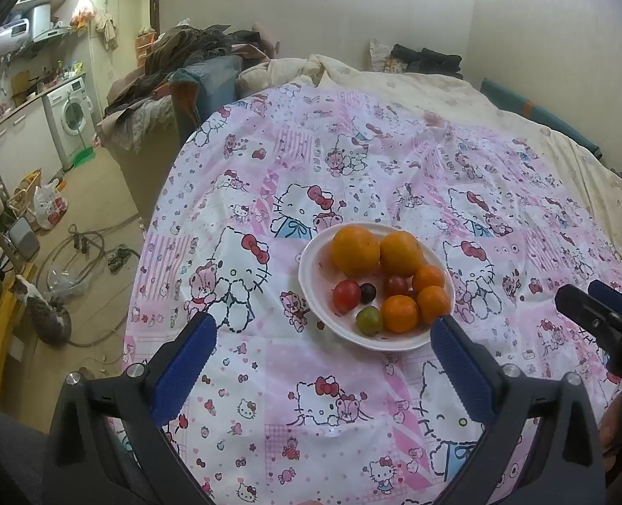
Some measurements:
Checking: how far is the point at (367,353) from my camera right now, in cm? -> Looks like 25.5 cm.
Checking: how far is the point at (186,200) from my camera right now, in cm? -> Looks like 38.7 cm.
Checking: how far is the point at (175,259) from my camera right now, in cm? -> Looks like 32.9 cm.
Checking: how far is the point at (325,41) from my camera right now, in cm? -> Looks like 117.2 cm.
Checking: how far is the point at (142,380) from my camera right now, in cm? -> Looks like 6.1 cm.
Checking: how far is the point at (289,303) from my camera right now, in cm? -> Looks like 28.1 cm.
